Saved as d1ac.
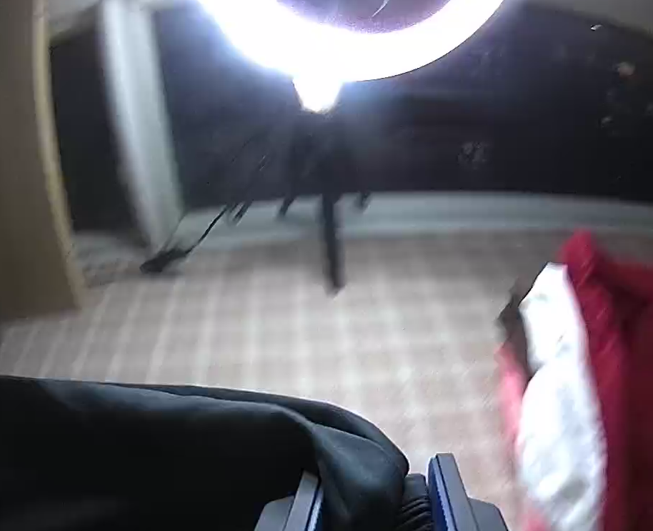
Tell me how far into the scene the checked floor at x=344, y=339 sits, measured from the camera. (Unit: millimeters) 397 mm.
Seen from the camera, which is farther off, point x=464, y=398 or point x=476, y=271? Point x=476, y=271.
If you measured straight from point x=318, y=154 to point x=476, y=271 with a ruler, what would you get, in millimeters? 233 mm.
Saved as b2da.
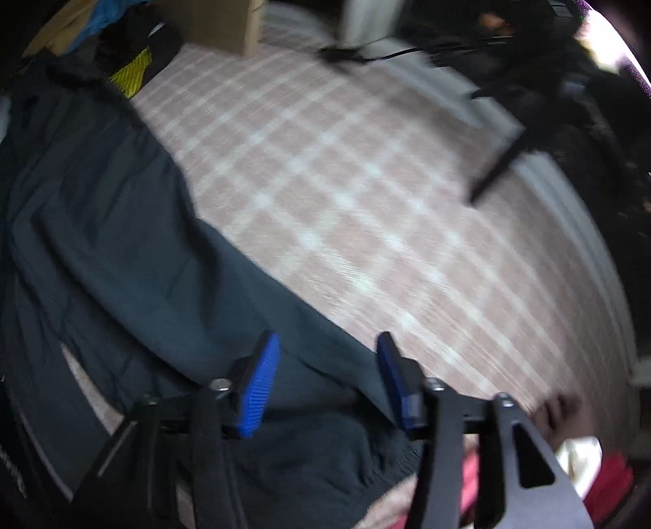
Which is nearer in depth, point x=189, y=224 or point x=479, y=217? Point x=189, y=224.
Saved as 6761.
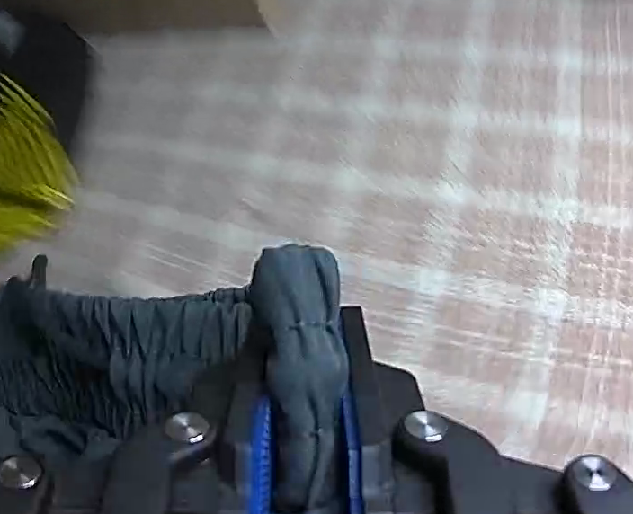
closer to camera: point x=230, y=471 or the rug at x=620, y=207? Point x=230, y=471.
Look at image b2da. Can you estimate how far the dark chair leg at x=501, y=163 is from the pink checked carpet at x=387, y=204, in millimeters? 129 mm.
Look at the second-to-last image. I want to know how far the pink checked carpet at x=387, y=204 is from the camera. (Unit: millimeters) 180 mm.
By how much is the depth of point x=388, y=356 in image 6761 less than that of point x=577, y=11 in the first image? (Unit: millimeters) 153 mm.
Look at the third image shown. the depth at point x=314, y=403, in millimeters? 93 mm.
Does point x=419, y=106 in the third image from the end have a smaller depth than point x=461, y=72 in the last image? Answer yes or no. No.
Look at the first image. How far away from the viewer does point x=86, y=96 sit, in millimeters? 471 mm.
